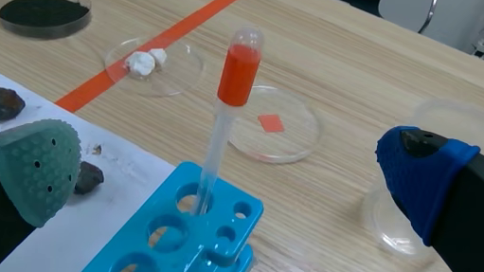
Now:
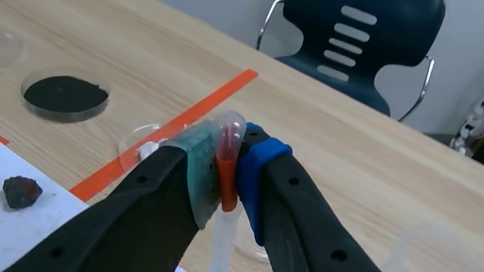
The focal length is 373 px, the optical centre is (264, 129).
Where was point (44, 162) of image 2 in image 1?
[25, 77]
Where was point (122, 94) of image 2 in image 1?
[105, 10]
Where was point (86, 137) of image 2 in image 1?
[69, 52]
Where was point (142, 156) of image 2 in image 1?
[131, 68]
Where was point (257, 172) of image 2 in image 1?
on the gripper
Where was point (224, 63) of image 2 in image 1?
out of view
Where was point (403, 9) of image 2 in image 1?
out of view
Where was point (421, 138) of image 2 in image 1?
[431, 43]
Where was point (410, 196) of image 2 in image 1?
[423, 97]
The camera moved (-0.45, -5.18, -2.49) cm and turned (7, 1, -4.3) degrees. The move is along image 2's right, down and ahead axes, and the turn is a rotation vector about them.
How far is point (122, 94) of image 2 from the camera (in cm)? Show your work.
Same point in image 1: (105, 10)
Lens distortion: small
Corrected for the turn = (105, 10) rotated by (-7, -1, 4.3) degrees = (110, 46)
Shift in y = 46 − 94 = -48 px
Pixels from centre = 46 − 129 = -83 px
Depth = (focal length × move down − pixels from centre × move ahead) / shift = (373 × (-5.18) − (-83) × (-2.49)) / (-48) = (-1932.14 − 206.67) / (-48) = -2138.81 / (-48) = 44.6 cm
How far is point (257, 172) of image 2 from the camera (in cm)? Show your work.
Same point in image 1: it moves with the camera, so can't triangulate
Estimated depth ≈ 9.9 cm
